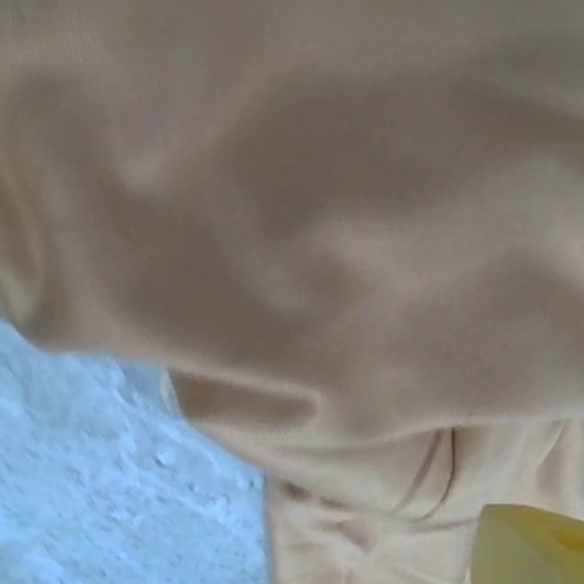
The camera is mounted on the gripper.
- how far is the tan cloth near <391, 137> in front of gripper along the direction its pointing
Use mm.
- 33 millimetres
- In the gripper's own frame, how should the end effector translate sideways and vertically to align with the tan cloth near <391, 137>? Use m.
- 0.024 metres to the right, then 0.045 metres up
